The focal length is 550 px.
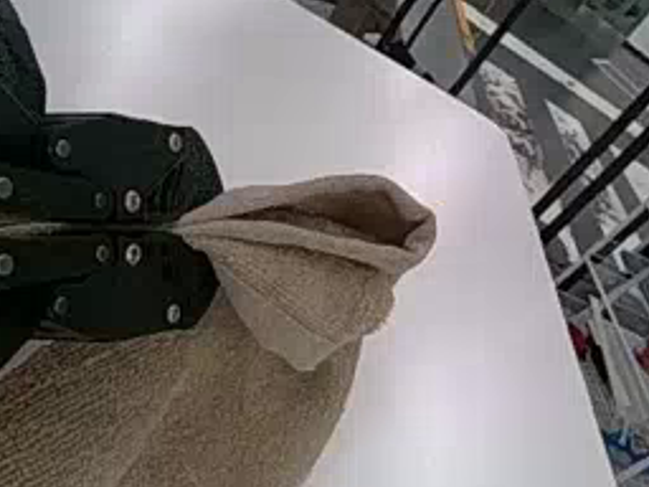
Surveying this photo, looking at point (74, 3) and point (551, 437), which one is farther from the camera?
point (74, 3)

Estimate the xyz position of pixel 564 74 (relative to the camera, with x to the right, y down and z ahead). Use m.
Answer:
(2.622, -1.855, 5.651)

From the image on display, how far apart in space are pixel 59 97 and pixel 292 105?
22.4 cm

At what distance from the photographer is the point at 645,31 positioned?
7.93m

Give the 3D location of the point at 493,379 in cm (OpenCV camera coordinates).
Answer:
(13.9, 11.2, 44.2)

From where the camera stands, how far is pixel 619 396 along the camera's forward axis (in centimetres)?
152.4

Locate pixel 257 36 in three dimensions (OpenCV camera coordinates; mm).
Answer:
(-75, -237, 641)

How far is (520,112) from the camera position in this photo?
3.95 metres

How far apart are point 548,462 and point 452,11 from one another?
490.7cm

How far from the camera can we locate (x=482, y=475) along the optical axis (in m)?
0.37

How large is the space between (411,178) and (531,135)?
3.46 m

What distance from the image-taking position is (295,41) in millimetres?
683

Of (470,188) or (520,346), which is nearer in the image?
(520,346)

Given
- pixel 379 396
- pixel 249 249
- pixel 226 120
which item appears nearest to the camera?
pixel 249 249

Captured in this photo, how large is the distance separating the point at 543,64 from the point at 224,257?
609.0 cm

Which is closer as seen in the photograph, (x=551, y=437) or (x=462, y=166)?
(x=551, y=437)

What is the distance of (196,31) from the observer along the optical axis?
582mm

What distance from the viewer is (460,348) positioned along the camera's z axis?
44.7cm

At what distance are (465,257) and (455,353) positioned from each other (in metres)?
0.14

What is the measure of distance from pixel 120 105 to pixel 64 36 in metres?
0.08

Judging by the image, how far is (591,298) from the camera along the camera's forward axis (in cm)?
204.0

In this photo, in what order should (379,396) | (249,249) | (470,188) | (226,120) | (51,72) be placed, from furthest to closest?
(470,188) → (226,120) → (51,72) → (379,396) → (249,249)

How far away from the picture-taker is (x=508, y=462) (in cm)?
38.9
